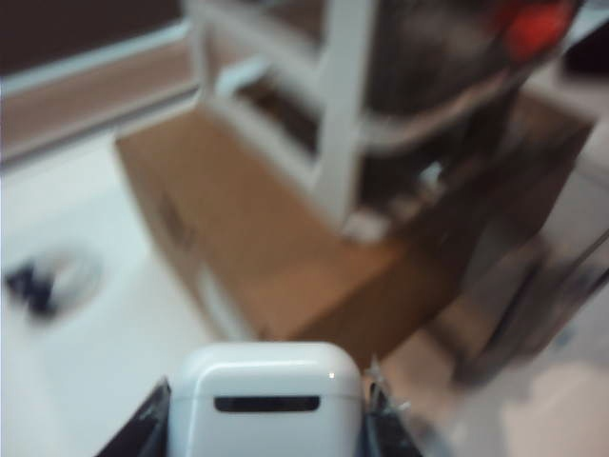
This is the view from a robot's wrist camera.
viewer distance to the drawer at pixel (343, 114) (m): 0.16
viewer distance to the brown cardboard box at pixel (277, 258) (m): 0.19
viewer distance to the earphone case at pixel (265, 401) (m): 0.08
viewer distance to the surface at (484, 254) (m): 0.27
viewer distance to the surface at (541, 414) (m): 0.24
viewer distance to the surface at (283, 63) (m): 0.18
